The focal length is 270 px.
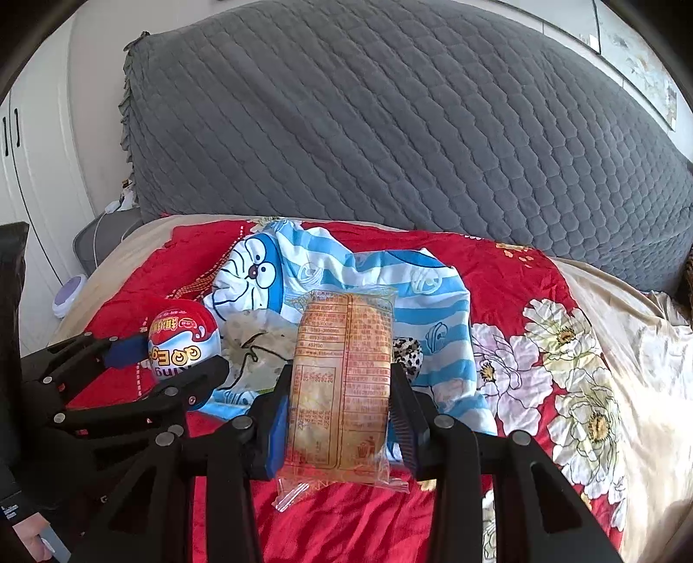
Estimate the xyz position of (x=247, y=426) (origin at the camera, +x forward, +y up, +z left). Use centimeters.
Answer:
(7.1, -3.8, 3.0)

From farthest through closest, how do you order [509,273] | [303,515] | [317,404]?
[509,273] → [303,515] → [317,404]

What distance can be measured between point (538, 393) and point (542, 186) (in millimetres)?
471

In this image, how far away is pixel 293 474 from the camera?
3.27 inches

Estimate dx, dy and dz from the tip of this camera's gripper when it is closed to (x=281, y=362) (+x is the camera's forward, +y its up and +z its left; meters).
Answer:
(0.115, -0.020, 0.061)

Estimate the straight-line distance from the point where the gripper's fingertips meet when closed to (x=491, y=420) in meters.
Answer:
0.140

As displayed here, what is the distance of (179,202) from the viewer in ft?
1.877

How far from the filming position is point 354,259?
1.120ft

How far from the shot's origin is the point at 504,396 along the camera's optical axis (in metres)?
0.247

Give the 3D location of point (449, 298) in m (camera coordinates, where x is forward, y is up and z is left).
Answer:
(0.307, 0.005, -0.128)

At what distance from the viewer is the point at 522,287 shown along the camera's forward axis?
1.167 ft

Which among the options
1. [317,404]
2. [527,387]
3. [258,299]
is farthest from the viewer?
[258,299]

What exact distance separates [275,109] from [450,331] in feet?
1.725

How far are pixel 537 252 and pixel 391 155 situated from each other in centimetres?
35.8

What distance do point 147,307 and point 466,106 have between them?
67.2cm

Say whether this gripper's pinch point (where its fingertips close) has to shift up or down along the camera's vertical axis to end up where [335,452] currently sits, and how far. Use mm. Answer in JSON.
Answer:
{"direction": "down", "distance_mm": 17}

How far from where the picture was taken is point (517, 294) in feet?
1.139

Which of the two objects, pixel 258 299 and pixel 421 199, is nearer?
pixel 258 299

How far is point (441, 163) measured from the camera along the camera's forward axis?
461mm

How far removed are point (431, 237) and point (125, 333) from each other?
0.535 metres

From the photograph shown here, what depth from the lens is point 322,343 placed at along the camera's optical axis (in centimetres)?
10.7

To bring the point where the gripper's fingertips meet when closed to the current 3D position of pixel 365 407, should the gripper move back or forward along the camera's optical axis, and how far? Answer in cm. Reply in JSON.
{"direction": "back", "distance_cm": 3.7}

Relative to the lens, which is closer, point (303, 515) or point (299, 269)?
point (303, 515)

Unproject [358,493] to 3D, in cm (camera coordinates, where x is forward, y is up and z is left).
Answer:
(19.5, -17.2, -1.2)

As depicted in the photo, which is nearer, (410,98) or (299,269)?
(299,269)

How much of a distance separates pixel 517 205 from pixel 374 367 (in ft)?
1.915

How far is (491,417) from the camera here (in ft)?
0.588
